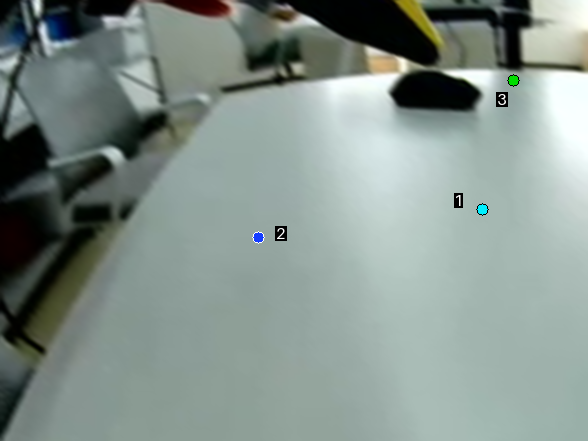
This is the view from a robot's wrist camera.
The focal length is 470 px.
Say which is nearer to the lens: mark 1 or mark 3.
mark 1

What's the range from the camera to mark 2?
roughly 26.8cm

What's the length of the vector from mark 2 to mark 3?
roughly 46.1cm

